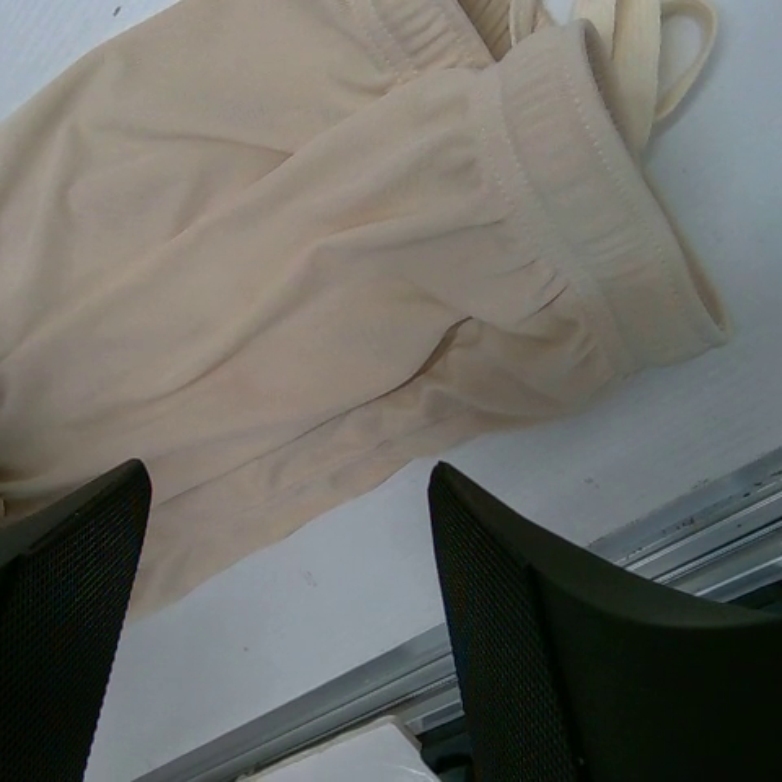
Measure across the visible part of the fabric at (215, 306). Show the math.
Actual span ≈ 22.4 cm
Endpoints: (96, 51), (313, 516)
Span in pixels = √((313 − 96)² + (516 − 51)²) = 513 px
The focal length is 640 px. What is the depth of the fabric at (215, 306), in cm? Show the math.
Depth = focal length × actual span ÷ span in pixels = 640 × 22.4 ÷ 513 = 27.9 cm
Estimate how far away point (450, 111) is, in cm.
19.8
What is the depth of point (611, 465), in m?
0.263
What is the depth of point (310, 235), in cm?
26.0
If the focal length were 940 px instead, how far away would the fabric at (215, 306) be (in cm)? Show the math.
Depth = focal length × actual span ÷ span in pixels = 940 × 22.4 ÷ 513 = 41.0 cm
